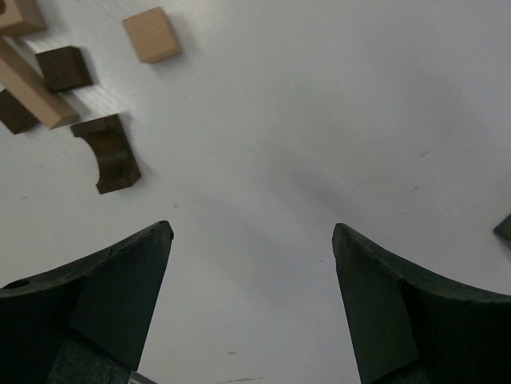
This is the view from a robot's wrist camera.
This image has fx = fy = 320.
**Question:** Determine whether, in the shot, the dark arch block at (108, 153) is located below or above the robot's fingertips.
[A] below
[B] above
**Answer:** [B]

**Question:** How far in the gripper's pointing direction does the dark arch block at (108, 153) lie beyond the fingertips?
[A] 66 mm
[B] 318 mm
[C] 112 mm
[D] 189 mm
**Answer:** [C]

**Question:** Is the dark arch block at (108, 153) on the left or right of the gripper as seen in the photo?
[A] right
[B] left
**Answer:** [B]

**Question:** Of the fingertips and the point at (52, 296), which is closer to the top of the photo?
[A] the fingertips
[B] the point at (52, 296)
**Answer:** [A]

